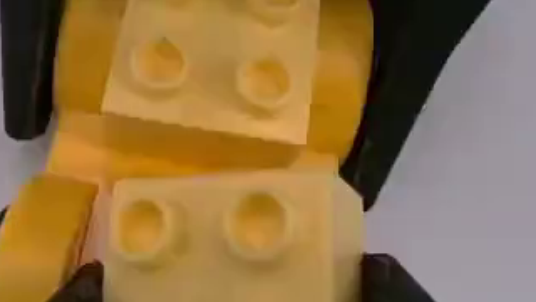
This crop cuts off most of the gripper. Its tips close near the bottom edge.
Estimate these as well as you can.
Please find the distance between the pale yellow block at (x=221, y=17) and the gripper's fingertips. (Unit: centimetres) Digits only.
Answer:
4.3
